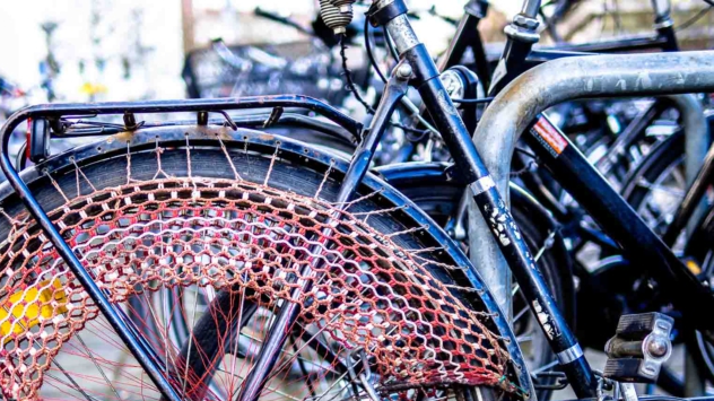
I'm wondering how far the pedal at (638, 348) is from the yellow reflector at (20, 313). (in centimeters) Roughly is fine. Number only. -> 64
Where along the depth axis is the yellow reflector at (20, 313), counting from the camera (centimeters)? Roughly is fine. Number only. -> 108
